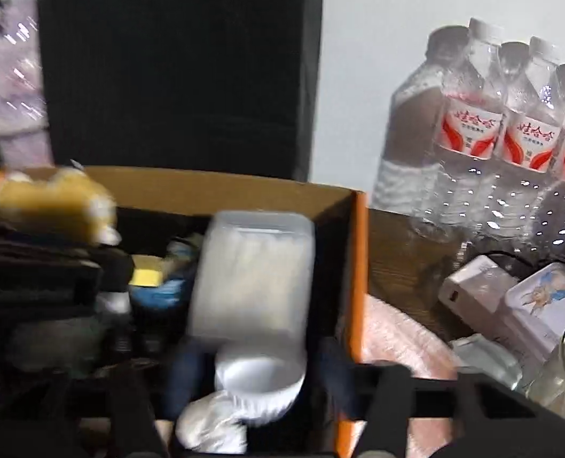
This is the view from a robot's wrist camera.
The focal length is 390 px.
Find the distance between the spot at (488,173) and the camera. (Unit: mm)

360

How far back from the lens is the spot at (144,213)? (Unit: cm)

28.9

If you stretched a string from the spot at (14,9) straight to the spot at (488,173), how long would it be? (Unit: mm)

494

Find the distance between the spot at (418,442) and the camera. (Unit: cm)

18.5

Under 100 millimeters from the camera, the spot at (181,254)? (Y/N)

N

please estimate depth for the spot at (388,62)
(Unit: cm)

34.5

